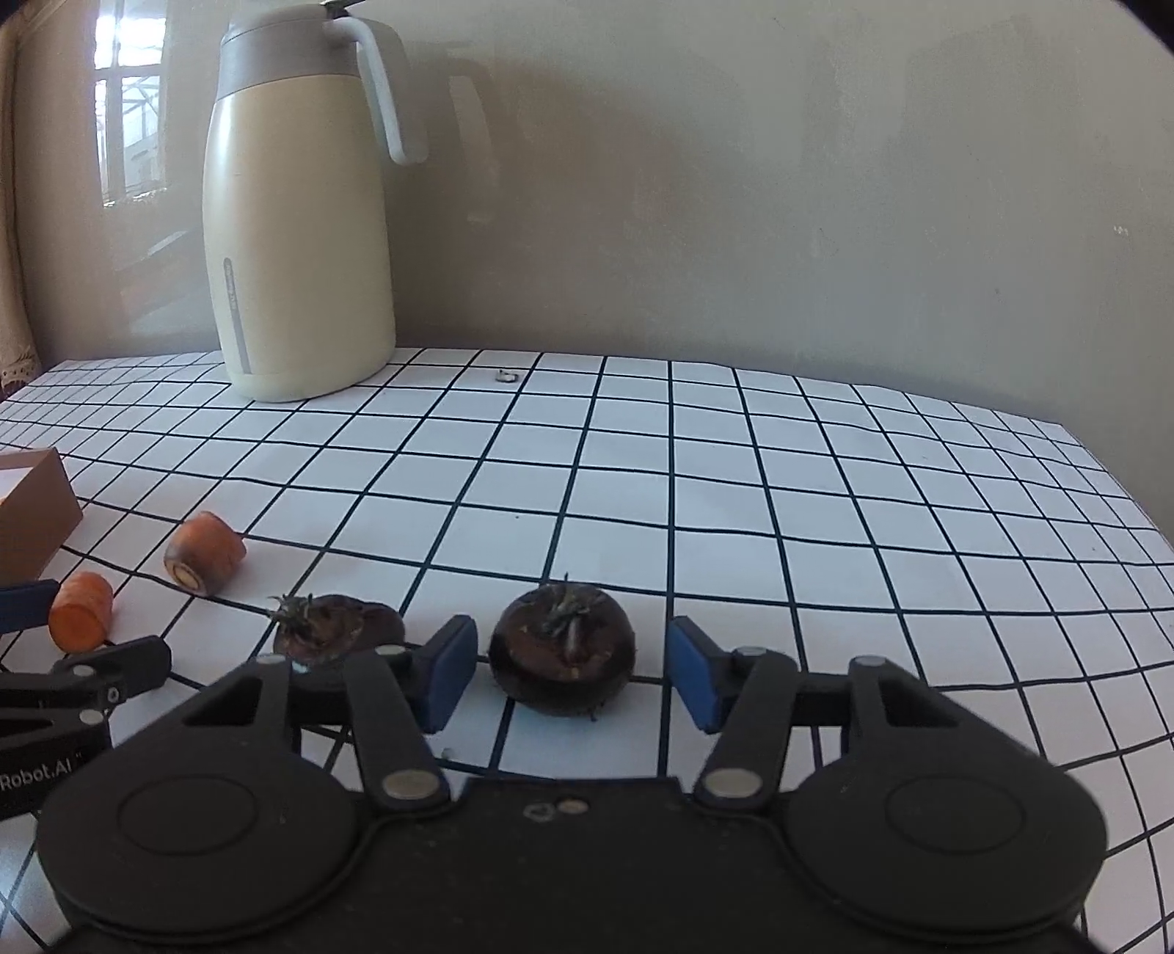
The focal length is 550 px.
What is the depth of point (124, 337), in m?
0.46
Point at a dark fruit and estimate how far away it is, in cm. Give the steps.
Pixel: (564, 641)
Edges: (491, 636), (634, 660)
Span in pixels = sqrt((634 - 491)**2 + (660 - 636)**2) = 145 px
Physical span ~ 4.1 cm
Depth = focal length * physical span / span in pixels = 550 * 4.1 / 145 = 15.6 cm
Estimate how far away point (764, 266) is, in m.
0.36
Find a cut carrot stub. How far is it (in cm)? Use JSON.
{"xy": [205, 551], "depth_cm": 17.6}
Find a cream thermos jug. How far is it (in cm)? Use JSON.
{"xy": [295, 227], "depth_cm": 26.8}
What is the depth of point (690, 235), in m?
0.35
